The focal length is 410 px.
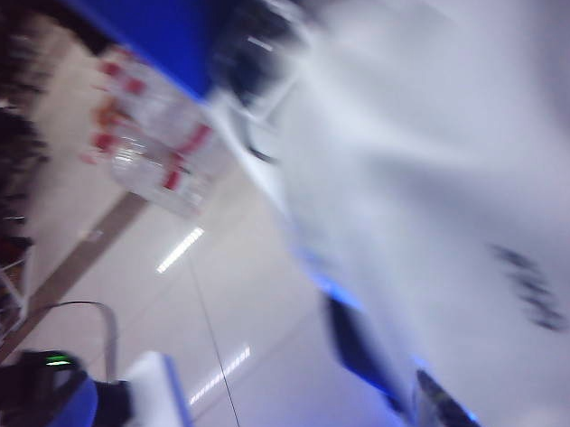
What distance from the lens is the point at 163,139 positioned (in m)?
1.409

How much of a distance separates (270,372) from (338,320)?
0.965m

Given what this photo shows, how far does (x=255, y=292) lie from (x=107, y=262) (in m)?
1.005

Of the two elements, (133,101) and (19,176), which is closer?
(133,101)

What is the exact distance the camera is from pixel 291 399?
110.9cm

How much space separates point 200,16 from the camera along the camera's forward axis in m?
0.628

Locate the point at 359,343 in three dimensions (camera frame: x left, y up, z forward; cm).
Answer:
(-5.3, -9.2, 29.0)

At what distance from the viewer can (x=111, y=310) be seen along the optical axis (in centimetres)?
180.8

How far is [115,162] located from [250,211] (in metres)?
0.493

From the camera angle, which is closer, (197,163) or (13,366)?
(13,366)

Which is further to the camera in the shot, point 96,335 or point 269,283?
point 96,335

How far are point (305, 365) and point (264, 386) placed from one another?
0.152 meters

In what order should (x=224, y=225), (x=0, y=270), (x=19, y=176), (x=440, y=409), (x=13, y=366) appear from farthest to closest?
(x=19, y=176) → (x=0, y=270) → (x=224, y=225) → (x=13, y=366) → (x=440, y=409)

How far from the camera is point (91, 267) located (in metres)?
2.074

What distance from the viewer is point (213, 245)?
155.2 cm

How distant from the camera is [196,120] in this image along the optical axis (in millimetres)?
1395

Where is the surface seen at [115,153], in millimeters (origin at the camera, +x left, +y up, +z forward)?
(585, 205, 1427)

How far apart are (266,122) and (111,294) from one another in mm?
1586

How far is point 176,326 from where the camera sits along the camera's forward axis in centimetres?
150.6

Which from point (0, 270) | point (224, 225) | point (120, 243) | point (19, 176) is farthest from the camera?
point (19, 176)

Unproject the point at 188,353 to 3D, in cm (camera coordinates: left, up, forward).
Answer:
(33.1, -48.0, 141.5)

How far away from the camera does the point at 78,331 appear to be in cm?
188.5

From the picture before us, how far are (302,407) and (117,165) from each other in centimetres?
98.2
